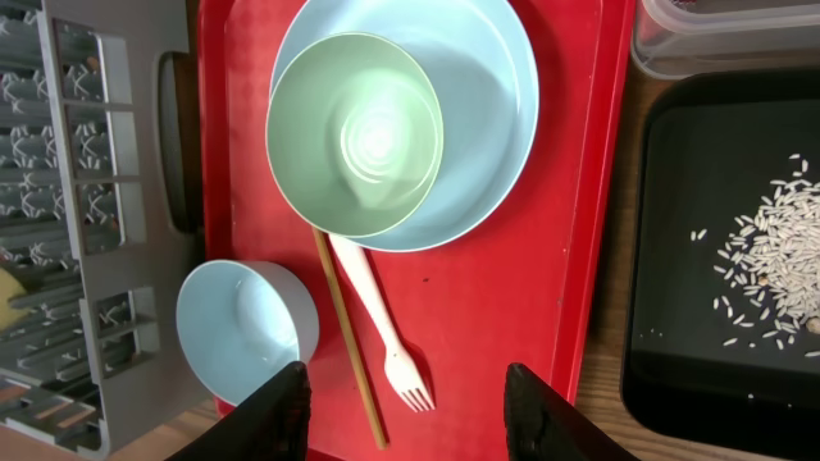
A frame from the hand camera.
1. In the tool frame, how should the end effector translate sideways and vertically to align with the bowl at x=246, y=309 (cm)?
Left by 14.0 centimeters; down by 14.1 centimeters.
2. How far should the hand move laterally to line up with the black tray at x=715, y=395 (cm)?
Right by 18.2 centimeters.
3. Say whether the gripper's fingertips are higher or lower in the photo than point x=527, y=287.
Lower.
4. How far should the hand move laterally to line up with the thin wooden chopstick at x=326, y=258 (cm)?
Left by 6.3 centimeters.
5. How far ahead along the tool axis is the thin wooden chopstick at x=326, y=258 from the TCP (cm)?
20.9 centimeters.
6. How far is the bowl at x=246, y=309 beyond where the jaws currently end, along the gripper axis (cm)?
22.6 centimeters.
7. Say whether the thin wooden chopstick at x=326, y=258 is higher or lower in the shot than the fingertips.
Higher.
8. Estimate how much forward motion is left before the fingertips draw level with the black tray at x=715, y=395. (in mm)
110 millimeters.
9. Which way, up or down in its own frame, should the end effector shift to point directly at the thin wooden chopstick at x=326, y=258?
Down.
